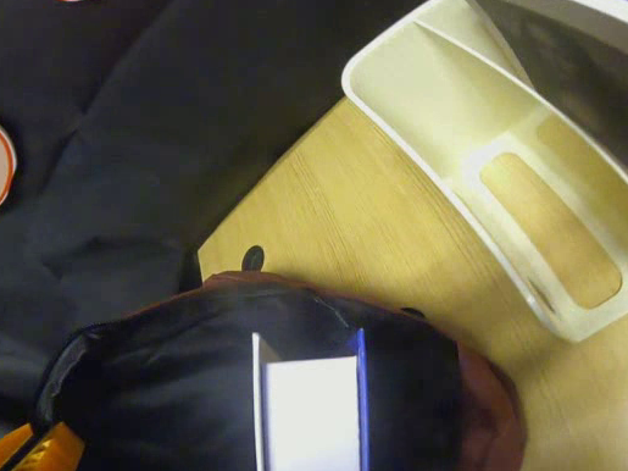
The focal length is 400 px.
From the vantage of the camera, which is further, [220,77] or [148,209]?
[148,209]

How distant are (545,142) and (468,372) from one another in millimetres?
249

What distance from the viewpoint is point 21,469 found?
135 mm

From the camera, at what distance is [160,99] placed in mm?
421

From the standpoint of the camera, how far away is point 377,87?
0.882ft

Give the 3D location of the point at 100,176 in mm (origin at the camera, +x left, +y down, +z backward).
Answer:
(284, -106, -474)

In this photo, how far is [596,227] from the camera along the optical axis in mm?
268

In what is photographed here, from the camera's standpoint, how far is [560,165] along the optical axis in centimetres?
30.2

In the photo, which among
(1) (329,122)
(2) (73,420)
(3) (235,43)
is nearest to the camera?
(2) (73,420)

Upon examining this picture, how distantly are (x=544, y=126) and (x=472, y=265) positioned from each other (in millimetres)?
175

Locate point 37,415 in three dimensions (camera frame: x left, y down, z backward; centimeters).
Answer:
(16.5, 10.9, -16.5)

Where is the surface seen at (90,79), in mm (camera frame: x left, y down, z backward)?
(238, -214, -355)

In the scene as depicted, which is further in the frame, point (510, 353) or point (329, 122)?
point (329, 122)

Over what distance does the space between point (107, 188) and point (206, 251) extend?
0.260 meters

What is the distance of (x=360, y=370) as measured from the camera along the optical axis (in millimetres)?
110

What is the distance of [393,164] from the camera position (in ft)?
1.529

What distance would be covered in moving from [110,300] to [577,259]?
2.344 feet

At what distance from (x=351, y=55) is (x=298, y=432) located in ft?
1.683

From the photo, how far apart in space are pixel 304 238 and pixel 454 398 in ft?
1.130

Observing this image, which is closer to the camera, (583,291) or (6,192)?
(583,291)

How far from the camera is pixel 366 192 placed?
0.483 meters

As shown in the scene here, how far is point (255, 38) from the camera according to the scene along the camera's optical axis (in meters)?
0.397

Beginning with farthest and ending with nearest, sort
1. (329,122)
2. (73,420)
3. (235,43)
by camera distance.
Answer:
1. (329,122)
2. (235,43)
3. (73,420)
